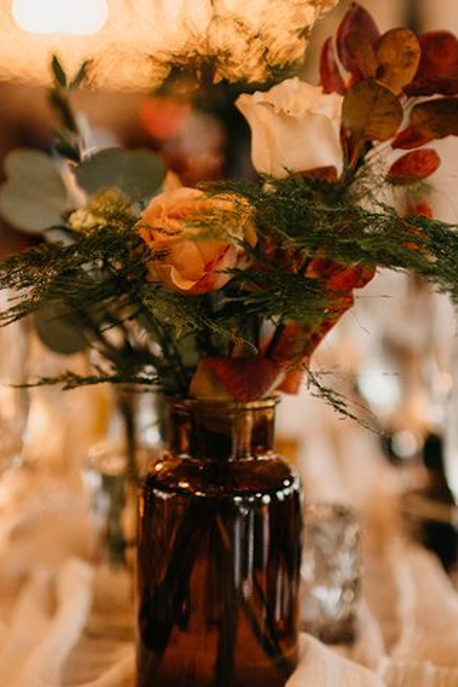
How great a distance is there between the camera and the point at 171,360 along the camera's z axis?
101 cm

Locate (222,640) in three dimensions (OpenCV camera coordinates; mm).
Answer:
(-4, 204, 960)

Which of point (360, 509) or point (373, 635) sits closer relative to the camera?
point (373, 635)

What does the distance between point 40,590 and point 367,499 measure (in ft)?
2.05

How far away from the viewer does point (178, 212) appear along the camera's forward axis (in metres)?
0.88

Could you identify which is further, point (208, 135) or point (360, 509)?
point (208, 135)

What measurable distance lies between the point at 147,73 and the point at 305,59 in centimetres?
18

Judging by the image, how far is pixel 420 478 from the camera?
1.86 metres

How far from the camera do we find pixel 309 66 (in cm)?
161

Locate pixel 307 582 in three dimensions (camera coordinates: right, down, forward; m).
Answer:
(0.07, 0.20, 1.19)

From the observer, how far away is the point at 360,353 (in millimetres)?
2283

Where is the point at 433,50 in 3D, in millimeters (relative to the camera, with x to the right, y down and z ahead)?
(138, -198, 917)

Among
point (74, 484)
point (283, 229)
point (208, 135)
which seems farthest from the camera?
point (208, 135)

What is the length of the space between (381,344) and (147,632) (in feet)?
3.85

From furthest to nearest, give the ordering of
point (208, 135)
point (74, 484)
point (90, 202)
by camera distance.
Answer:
1. point (208, 135)
2. point (74, 484)
3. point (90, 202)

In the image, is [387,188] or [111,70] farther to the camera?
[111,70]

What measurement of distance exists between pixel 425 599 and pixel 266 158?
54cm

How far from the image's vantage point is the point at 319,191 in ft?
3.00

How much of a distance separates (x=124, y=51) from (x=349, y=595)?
512mm

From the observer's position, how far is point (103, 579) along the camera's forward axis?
4.18ft

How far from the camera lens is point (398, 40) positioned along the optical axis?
89 centimetres

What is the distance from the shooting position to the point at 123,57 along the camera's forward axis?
3.79ft

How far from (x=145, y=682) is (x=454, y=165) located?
6.47 m
